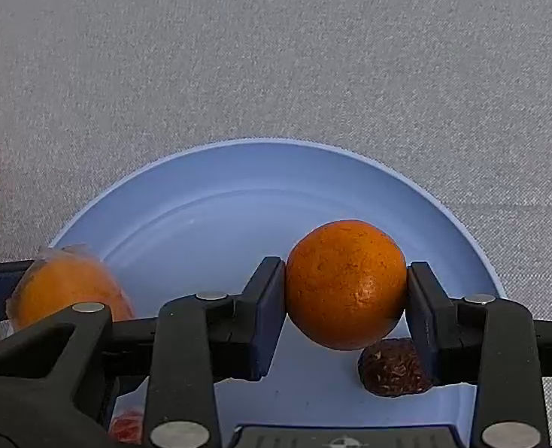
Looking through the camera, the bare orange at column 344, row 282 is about 13.7 cm away.
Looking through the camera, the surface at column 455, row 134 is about 26.1 cm away.
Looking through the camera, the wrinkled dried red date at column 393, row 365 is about 19.8 cm away.
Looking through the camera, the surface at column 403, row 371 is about 19.7 cm away.
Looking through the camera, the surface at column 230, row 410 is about 21.4 cm away.
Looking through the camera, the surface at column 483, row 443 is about 5.8 cm away.
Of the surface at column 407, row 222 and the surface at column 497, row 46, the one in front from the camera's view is the surface at column 407, row 222.
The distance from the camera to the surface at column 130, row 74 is 31.4 cm.
